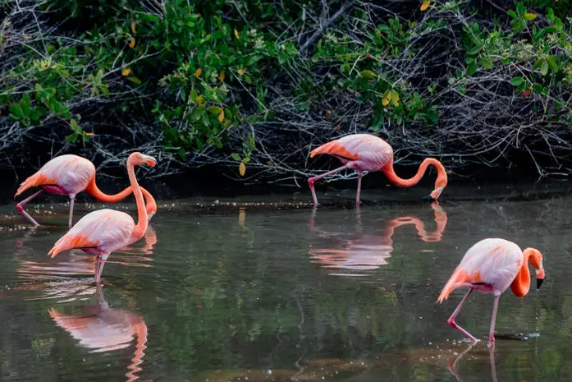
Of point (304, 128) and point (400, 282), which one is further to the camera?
point (304, 128)

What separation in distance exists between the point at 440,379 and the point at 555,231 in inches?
333

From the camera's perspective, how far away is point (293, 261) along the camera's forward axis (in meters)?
15.7

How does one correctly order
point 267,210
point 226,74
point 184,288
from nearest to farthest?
point 184,288, point 267,210, point 226,74

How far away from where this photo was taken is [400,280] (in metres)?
14.3

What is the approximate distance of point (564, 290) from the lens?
13.6 meters

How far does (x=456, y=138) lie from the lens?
84.5 ft

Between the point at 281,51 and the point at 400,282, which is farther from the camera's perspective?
the point at 281,51

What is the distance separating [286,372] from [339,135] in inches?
624

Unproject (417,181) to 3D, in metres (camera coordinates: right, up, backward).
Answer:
(1.35, 0.10, -22.35)

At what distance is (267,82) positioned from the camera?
26056mm

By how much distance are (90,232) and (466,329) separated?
10.5 ft

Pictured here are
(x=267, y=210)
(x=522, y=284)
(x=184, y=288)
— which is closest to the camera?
(x=522, y=284)

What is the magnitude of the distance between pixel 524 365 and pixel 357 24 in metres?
15.9

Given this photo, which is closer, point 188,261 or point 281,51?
point 188,261

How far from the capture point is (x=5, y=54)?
2426cm

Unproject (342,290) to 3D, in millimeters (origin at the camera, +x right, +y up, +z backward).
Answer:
(357, -625, -13662)

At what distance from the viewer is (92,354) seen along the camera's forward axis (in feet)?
35.0

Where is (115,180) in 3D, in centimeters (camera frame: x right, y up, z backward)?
(-208, 13, -2640)

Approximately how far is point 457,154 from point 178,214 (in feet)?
18.0

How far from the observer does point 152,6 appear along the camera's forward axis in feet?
81.6

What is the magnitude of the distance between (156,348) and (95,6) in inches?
589

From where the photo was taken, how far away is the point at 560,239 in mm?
17369
